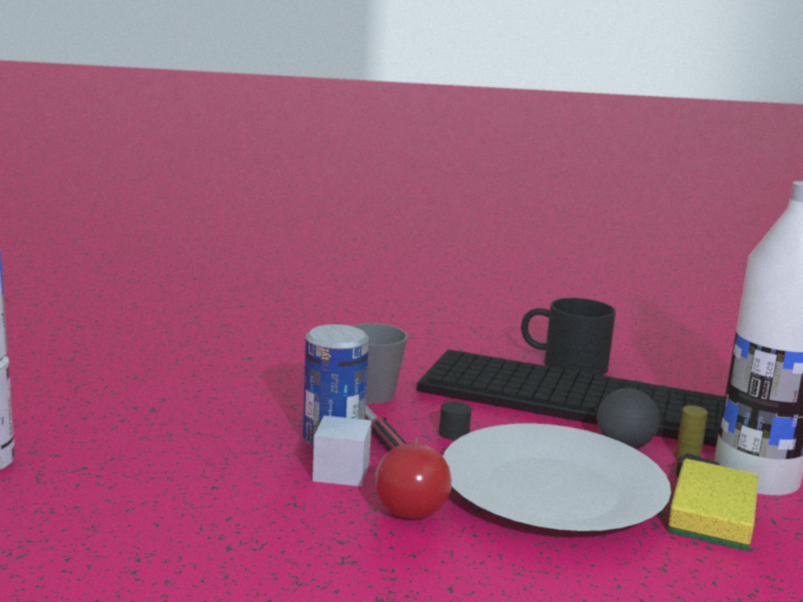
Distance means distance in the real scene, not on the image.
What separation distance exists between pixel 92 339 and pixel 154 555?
1.805 ft

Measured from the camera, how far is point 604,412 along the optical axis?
1.061 metres

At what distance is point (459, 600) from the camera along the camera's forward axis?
79.1 cm

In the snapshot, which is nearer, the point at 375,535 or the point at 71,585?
the point at 71,585

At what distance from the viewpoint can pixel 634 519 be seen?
0.894 metres

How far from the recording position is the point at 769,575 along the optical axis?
2.793 ft

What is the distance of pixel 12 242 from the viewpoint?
5.748 feet

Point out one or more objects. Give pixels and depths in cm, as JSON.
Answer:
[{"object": "block", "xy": [342, 451], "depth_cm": 95.4}, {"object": "can", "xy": [334, 375], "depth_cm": 100.1}]

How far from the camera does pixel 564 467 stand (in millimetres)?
1018

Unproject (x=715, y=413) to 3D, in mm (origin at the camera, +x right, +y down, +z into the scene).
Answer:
(367, 132, 1145)

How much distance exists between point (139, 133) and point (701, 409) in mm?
2402

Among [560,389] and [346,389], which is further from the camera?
[560,389]

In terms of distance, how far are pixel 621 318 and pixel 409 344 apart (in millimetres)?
373

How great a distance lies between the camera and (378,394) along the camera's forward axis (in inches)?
45.40

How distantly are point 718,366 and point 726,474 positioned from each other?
15.84 inches

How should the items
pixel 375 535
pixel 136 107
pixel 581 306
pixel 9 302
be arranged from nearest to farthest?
1. pixel 375 535
2. pixel 581 306
3. pixel 9 302
4. pixel 136 107

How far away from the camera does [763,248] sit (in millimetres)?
957

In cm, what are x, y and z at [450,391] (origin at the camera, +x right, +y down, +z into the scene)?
(5.9, 10.9, 118.4)
